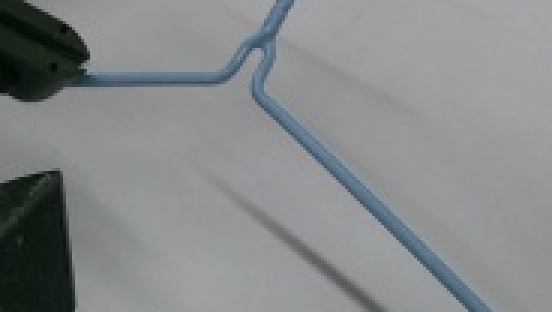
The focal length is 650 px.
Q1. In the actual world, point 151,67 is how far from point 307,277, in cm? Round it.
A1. I get 13 centimetres.

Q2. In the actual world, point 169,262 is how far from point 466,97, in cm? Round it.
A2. I get 14 centimetres.

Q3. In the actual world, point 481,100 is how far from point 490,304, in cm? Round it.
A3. I get 10 centimetres.

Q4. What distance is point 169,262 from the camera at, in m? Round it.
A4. That's 0.23 metres.

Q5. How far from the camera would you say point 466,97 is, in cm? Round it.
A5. The camera is 27 centimetres from point 466,97.

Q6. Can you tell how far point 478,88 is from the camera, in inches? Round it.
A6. It's roughly 11 inches from the lens.

